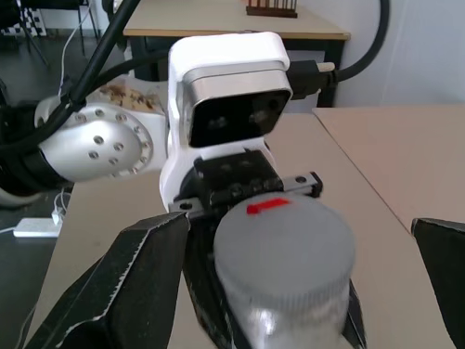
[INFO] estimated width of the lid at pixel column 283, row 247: 0.046 m
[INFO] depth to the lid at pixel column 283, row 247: 0.121 m
